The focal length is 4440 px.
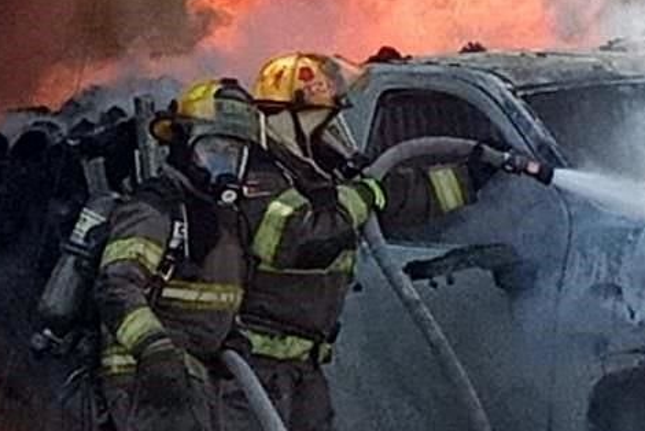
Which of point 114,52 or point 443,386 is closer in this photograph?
point 443,386

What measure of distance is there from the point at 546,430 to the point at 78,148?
3.81m

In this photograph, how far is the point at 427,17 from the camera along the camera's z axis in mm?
28475

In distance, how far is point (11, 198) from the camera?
19.0 metres

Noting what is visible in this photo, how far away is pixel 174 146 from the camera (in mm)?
15348

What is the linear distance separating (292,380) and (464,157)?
1016 mm

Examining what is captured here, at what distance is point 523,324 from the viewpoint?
1565cm

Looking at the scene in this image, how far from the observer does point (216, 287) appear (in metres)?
15.3

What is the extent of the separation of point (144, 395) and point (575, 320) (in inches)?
61.5

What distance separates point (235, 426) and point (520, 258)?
1.18m

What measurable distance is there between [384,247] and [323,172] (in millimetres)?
346

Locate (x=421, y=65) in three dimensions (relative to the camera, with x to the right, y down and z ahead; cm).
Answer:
(38, -57, 1694)

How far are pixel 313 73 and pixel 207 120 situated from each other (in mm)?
727

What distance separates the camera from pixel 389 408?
16250 mm

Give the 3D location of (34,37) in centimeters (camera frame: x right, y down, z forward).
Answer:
(-183, -113, 2823)

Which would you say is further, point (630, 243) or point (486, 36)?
point (486, 36)

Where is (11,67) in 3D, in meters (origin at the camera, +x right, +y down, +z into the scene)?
(-1.95, -0.93, 27.83)

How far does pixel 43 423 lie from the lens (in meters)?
18.5

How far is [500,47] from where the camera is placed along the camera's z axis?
91.2ft

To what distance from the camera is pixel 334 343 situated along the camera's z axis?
16407mm
